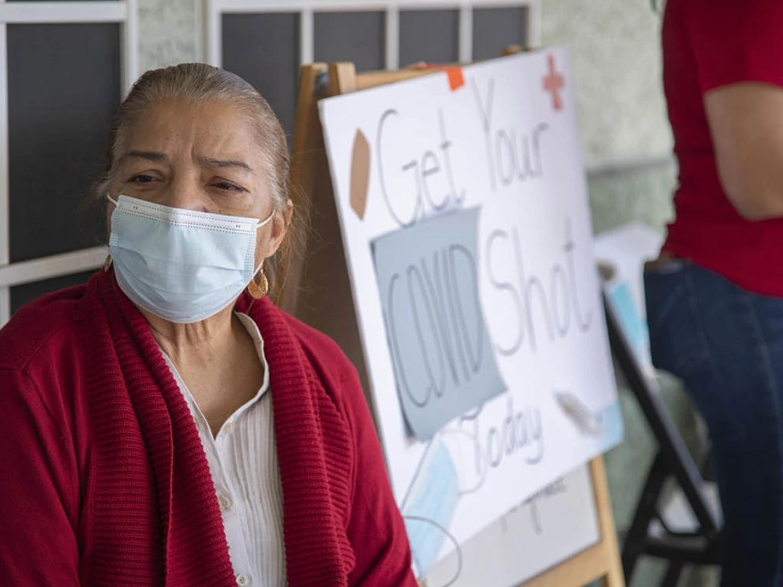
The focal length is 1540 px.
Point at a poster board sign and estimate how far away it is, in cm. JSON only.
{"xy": [504, 285], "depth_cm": 186.4}
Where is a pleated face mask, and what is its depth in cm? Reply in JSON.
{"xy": [181, 258], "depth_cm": 139.1}
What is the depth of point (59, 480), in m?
1.340
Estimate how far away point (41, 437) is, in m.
1.335
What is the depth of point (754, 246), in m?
1.829
